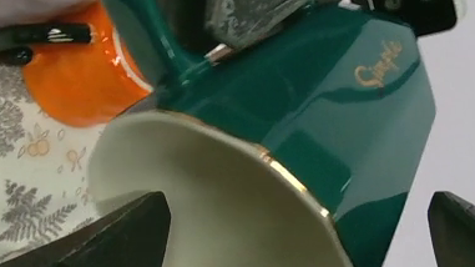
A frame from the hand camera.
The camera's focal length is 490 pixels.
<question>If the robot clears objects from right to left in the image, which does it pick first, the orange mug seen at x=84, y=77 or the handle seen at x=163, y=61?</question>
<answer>the handle</answer>
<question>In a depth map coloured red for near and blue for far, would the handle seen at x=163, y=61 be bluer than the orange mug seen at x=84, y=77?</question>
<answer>no</answer>
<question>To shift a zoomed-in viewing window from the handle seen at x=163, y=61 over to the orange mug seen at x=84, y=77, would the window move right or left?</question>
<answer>left</answer>
